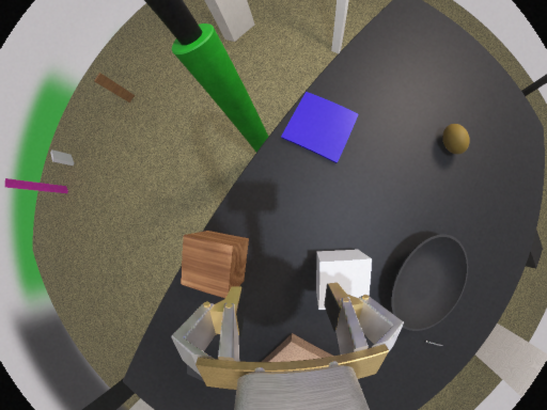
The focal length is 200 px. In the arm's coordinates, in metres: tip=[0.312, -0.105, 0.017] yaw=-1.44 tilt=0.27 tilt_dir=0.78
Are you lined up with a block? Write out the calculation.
Block: at (343, 272)
Spot straight below the gripper: (291, 269)
Error right in the image ≈ 0.052 m
Error up in the image ≈ 0.010 m
Image right, in the arm's axes = (cos(yaw), sin(yaw)) = (cos(-1.44), sin(-1.44)) = (0.130, -0.991)
Image up, in the arm's axes = (-sin(yaw), cos(yaw)) = (0.991, 0.130)
Move = error right · image right + error up · image up = 0.052 · (0.130, -0.991) + 0.010 · (0.991, 0.130) = (0.017, -0.050) m
Target = tip + move = (0.312, -0.105) + (0.017, -0.050) = (0.329, -0.155) m
Distance to move = √(0.017² + (-0.050)²) = 0.053 m
Lined up (within 0.02 m)? 0.053 ≥ 0.02, so no
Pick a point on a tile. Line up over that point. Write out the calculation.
Tile: at (321, 126)
Spot straight below the gripper: (291, 269)
Error right in the image ≈ 0.041 m
Error up in the image ≈ 0.170 m
Image right, in the arm's axes = (cos(yaw), sin(yaw)) = (cos(-1.44), sin(-1.44)) = (0.130, -0.991)
Image up, in the arm's axes = (-sin(yaw), cos(yaw)) = (0.991, 0.130)
Move = error right · image right + error up · image up = 0.041 · (0.130, -0.991) + 0.170 · (0.991, 0.130) = (0.174, -0.019) m
Target = tip + move = (0.312, -0.105) + (0.174, -0.019) = (0.486, -0.124) m
Distance to move = √(0.174² + (-0.019)²) = 0.175 m
Lined up to begin with (within 0.02 m)? 0.175 ≥ 0.02, so no
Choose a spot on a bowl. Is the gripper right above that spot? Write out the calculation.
Bowl: at (430, 282)
Spot straight below the gripper: (291, 269)
Error right in the image ≈ 0.190 m
Error up in the image ≈ -0.033 m
Image right, in the arm's axes = (cos(yaw), sin(yaw)) = (cos(-1.44), sin(-1.44)) = (0.130, -0.991)
Image up, in the arm's axes = (-sin(yaw), cos(yaw)) = (0.991, 0.130)
Move = error right · image right + error up · image up = 0.190 · (0.130, -0.991) + (-0.033) · (0.991, 0.130) = (-0.008, -0.193) m
Target = tip + move = (0.312, -0.105) + (-0.008, -0.193) = (0.304, -0.298) m
Distance to move = √((-0.008)² + (-0.193)²) = 0.193 m
Lined up (within 0.02 m)? 0.193 ≥ 0.02, so no
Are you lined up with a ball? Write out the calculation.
Ball: at (455, 139)
Spot straight below the gripper: (291, 269)
Error right in the image ≈ 0.222 m
Error up in the image ≈ 0.152 m
Image right, in the arm's axes = (cos(yaw), sin(yaw)) = (cos(-1.44), sin(-1.44)) = (0.130, -0.991)
Image up, in the arm's axes = (-sin(yaw), cos(yaw)) = (0.991, 0.130)
Move = error right · image right + error up · image up = 0.222 · (0.130, -0.991) + 0.152 · (0.991, 0.130) = (0.179, -0.200) m
Target = tip + move = (0.312, -0.105) + (0.179, -0.200) = (0.491, -0.305) m
Distance to move = √(0.179² + (-0.200)²) = 0.268 m
Lined up (within 0.02 m)? 0.268 ≥ 0.02, so no
